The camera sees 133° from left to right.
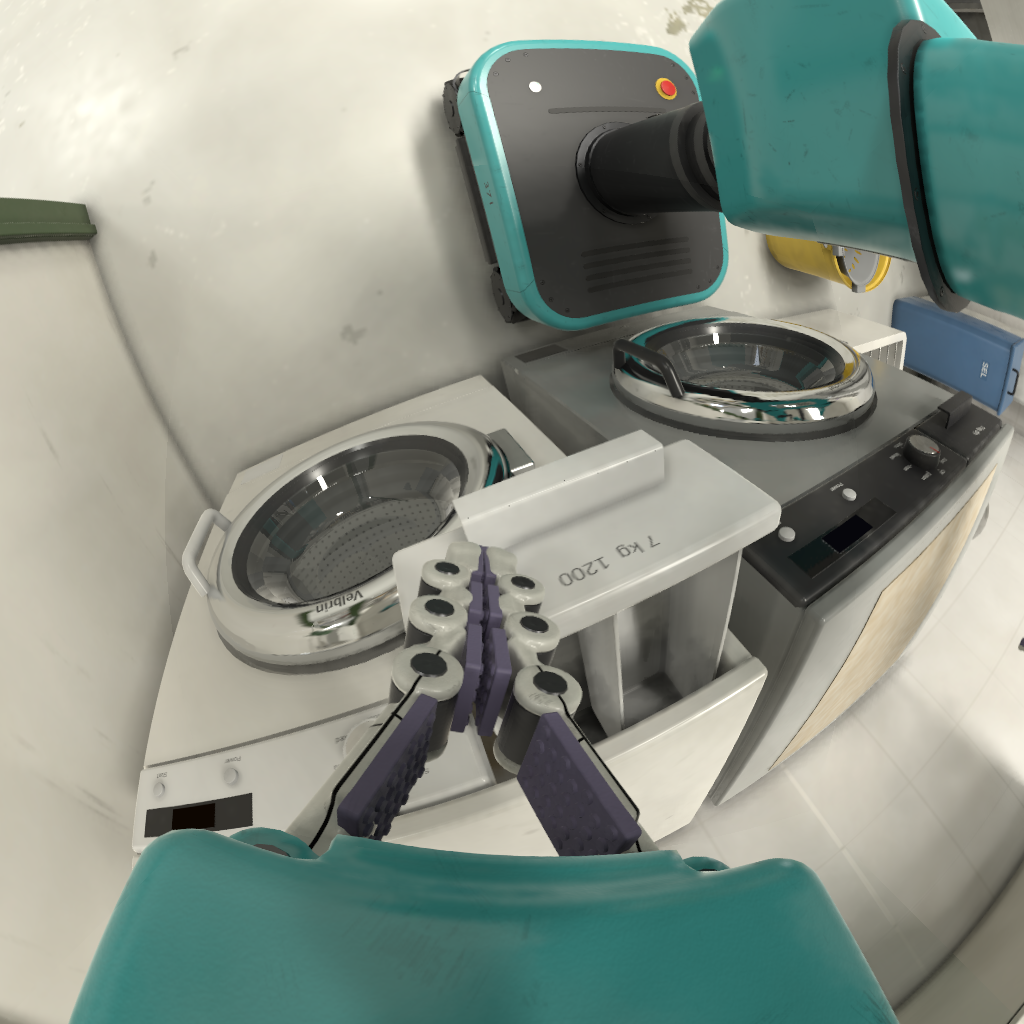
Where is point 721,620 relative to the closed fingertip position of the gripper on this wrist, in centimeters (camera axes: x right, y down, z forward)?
(15.8, 4.9, 13.3)

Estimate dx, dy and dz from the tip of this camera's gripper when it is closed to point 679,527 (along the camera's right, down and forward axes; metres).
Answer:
(0.099, -0.019, 0.072)

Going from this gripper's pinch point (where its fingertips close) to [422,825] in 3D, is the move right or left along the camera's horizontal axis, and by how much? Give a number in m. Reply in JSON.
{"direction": "left", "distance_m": 0.050}

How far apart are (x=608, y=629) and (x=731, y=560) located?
0.285 feet

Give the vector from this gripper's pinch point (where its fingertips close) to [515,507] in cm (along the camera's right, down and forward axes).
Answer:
(1.4, -3.0, 7.9)

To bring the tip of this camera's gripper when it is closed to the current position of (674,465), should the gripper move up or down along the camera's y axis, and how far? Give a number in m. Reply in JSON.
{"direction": "up", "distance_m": 0.057}

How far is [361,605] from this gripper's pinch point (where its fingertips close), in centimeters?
26.7

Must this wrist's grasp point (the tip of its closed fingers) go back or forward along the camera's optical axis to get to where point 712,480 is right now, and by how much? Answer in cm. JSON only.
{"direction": "forward", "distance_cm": 9.6}

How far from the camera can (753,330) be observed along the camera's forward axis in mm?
717

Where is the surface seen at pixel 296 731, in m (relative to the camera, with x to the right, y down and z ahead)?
(-0.193, 0.196, 0.329)

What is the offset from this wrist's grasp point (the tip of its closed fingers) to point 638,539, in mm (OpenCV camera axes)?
(76, -13, 73)

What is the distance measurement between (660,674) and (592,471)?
0.301m

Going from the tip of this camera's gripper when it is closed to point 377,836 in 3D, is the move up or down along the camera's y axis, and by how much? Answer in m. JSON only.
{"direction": "down", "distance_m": 0.029}

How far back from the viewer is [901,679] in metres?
0.666

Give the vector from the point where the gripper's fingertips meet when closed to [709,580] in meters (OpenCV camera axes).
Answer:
(0.147, 0.019, 0.133)

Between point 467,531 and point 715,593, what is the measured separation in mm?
176

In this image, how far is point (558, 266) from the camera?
657mm

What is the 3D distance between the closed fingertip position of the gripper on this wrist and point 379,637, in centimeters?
27.1

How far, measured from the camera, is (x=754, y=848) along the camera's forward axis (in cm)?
53.9

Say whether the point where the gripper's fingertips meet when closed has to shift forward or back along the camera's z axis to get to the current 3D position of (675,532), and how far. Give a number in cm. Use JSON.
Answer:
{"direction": "forward", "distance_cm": 7.0}
